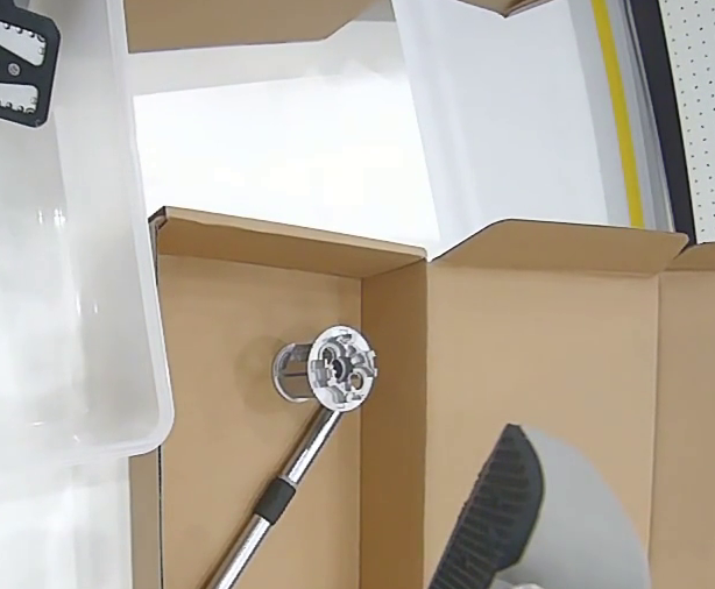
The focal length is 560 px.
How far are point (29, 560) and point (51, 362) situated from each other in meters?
0.12

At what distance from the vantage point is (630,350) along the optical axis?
0.49 m

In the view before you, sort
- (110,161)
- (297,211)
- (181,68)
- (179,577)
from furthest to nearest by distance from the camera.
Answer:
(297,211), (181,68), (179,577), (110,161)

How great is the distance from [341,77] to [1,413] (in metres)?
0.37

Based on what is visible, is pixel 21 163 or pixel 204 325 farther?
pixel 204 325

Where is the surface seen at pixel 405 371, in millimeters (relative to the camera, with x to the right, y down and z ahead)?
(33, 61, 428)

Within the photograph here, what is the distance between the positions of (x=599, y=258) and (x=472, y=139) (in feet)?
4.10

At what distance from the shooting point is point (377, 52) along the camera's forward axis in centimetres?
52.7

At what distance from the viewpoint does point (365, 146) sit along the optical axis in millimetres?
504

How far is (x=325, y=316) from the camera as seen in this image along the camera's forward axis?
1.465 feet

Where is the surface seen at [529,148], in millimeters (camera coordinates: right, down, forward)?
(475, -402, 1820)

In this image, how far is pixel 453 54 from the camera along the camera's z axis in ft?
5.38

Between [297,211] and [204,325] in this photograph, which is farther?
[297,211]

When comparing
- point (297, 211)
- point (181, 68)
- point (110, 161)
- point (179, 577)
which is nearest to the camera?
point (110, 161)

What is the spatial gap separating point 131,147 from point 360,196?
0.785 feet

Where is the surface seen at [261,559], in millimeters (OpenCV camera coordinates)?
(-70, 198, 383)

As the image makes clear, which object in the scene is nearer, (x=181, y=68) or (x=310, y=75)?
(x=181, y=68)

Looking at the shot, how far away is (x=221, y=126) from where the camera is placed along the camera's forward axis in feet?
1.35

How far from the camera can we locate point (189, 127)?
0.39m

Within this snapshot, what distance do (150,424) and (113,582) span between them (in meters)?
0.14

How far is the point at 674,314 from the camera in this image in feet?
1.66

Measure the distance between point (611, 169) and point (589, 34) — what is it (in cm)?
43.0

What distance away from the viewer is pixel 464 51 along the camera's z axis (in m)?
1.67
